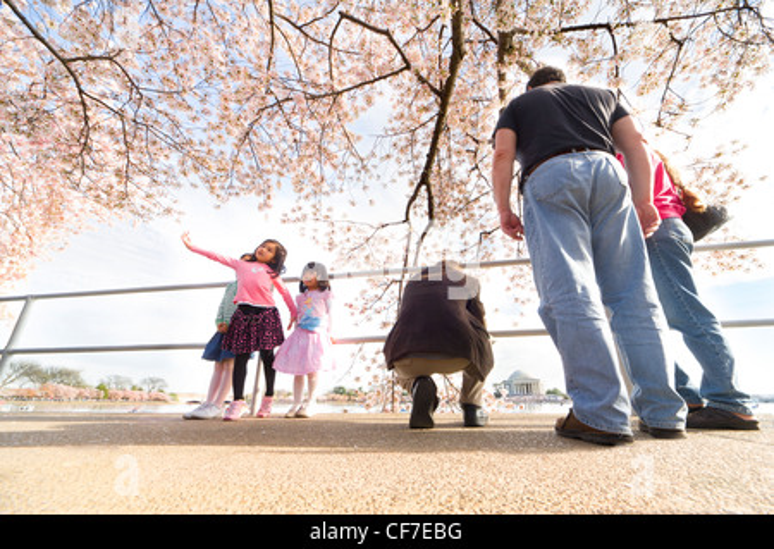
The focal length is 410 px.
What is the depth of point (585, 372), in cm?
149.4
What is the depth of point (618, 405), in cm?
145.2
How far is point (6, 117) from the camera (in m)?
3.98
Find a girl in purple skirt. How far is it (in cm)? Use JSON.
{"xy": [253, 317], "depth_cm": 287.9}
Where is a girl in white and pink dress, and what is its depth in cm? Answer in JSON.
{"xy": [308, 339], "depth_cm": 301.3}
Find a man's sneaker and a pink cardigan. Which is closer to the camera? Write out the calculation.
Man's sneaker: pixel (423, 403), depth ≈ 196.8 cm
Pink cardigan: pixel (253, 281), depth ≈ 299.8 cm
Compare the depths: 196.8 < 299.8
Answer: man's sneaker
